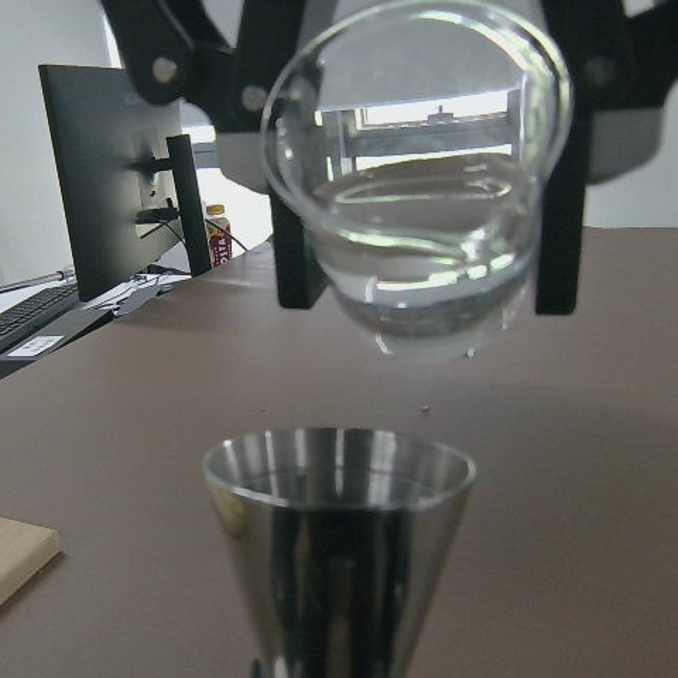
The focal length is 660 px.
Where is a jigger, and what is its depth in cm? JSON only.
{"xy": [338, 516], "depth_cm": 9.6}
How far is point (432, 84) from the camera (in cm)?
11.3
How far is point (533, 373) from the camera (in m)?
0.630
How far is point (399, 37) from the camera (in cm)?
11.4
